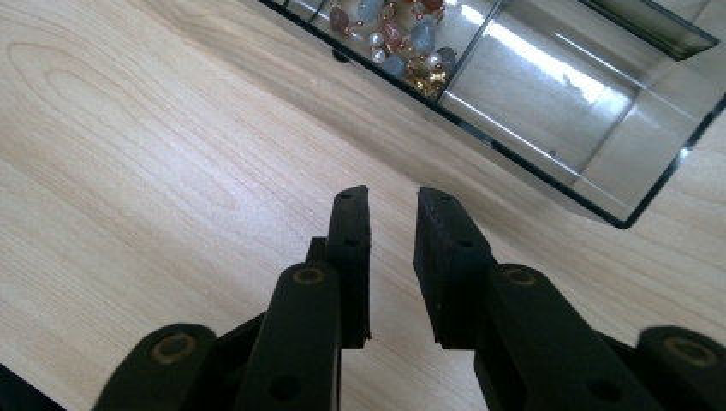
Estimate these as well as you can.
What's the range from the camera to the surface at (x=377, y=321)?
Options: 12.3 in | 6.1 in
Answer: 6.1 in
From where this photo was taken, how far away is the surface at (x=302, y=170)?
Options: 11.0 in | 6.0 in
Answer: 6.0 in
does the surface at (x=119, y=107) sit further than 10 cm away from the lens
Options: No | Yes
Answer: Yes
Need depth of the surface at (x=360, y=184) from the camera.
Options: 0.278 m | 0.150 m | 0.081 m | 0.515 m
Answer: 0.150 m
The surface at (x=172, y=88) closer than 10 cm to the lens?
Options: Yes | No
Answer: No
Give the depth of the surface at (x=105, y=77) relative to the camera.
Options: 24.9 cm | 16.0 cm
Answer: 16.0 cm
